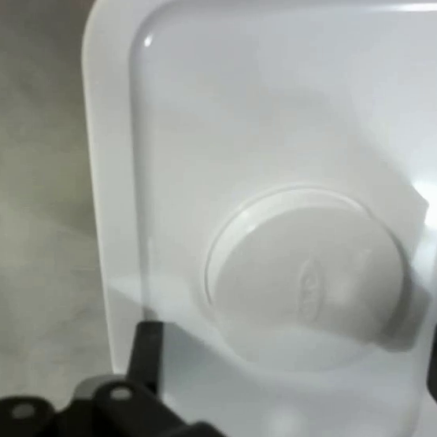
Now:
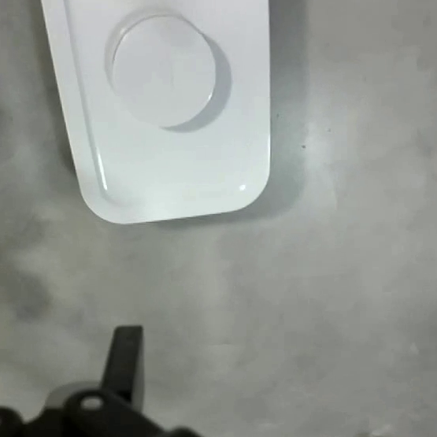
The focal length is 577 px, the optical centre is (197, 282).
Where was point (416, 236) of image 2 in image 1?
out of view
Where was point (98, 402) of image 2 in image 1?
on the gripper
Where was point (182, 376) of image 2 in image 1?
out of view
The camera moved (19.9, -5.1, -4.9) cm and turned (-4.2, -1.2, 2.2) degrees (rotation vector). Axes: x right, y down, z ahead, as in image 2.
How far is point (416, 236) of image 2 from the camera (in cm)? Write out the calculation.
Match in image 1: out of view, so can't triangulate
Estimated depth ≈ 38.9 cm
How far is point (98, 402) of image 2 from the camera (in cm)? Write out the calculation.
Match in image 1: it moves with the camera, so can't triangulate
Estimated depth ≈ 11.4 cm
